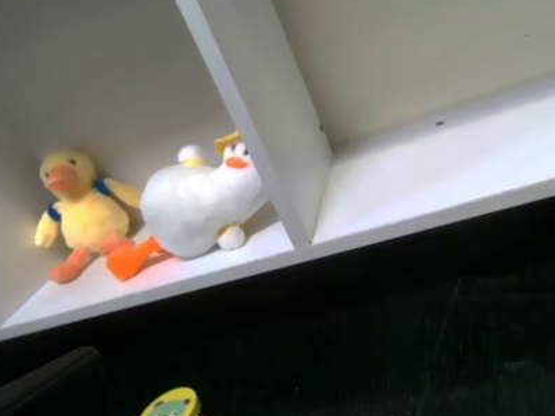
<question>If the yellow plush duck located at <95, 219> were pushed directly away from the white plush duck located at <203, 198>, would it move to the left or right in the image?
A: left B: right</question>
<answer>A</answer>
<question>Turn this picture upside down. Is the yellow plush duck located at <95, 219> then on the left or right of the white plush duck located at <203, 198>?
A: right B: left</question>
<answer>A</answer>
